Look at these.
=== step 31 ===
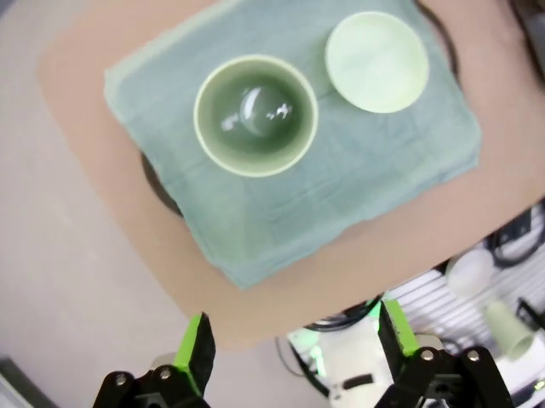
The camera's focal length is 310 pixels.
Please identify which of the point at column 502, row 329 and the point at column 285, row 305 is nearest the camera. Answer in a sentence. In the comparison between the point at column 502, row 329 and the point at column 285, row 305, the closer to the camera is the point at column 285, row 305.
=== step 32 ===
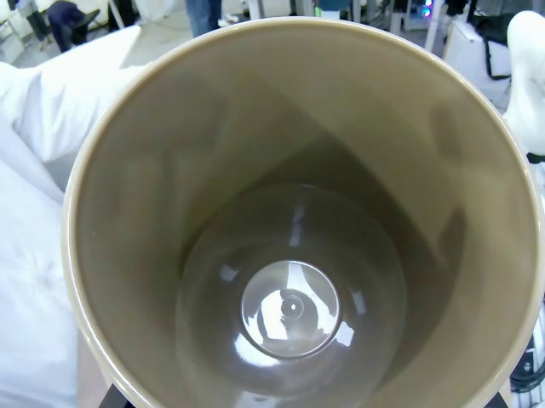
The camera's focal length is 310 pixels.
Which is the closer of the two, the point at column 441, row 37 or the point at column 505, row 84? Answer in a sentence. Of the point at column 441, row 37 and the point at column 505, row 84, the one in front from the camera's view is the point at column 505, row 84.
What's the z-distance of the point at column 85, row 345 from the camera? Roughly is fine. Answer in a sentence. The distance between the lens and the point at column 85, row 345 is 36cm.
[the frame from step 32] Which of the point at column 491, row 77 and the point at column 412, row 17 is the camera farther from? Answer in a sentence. Of the point at column 491, row 77 and the point at column 412, row 17, the one with the larger depth is the point at column 412, row 17.
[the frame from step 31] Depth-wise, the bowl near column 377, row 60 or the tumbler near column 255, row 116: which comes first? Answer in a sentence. Of the two, the bowl near column 377, row 60 and the tumbler near column 255, row 116, the one nearest the camera is the bowl.
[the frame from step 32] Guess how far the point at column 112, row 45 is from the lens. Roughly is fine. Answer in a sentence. The distance from the camera to the point at column 112, row 45 is 87cm.
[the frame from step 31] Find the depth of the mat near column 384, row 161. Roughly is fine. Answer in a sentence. From where the picture was taken, the mat near column 384, row 161 is about 37cm away.
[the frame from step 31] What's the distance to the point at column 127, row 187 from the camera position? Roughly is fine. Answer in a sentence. Seen from the camera, the point at column 127, row 187 lies at a depth of 40cm.
